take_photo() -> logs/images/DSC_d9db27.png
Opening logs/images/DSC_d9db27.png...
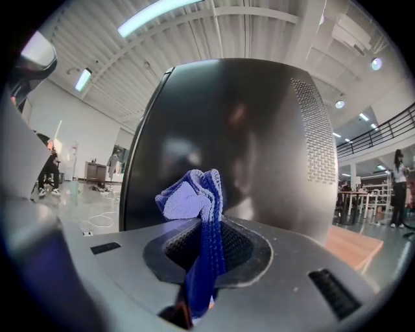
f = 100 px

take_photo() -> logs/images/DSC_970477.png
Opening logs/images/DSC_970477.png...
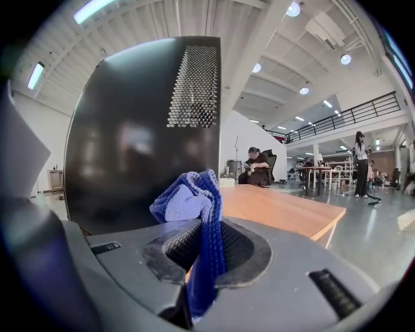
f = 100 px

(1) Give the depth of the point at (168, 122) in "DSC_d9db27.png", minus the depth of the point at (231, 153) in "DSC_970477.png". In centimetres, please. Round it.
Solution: -363 cm
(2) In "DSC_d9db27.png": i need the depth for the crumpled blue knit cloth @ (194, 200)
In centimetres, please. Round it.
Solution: 9 cm
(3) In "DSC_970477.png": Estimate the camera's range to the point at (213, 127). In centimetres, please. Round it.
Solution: 13 cm
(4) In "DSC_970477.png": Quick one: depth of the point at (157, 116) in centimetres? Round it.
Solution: 12 cm
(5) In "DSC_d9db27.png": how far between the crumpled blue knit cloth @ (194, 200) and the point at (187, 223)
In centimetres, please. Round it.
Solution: 2 cm
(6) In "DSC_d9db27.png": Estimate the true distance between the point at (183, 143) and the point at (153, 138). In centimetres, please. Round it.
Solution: 6 cm
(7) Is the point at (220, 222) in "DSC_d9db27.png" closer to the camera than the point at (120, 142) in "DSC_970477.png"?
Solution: Yes
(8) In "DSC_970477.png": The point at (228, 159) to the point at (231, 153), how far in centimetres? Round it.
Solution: 26 cm
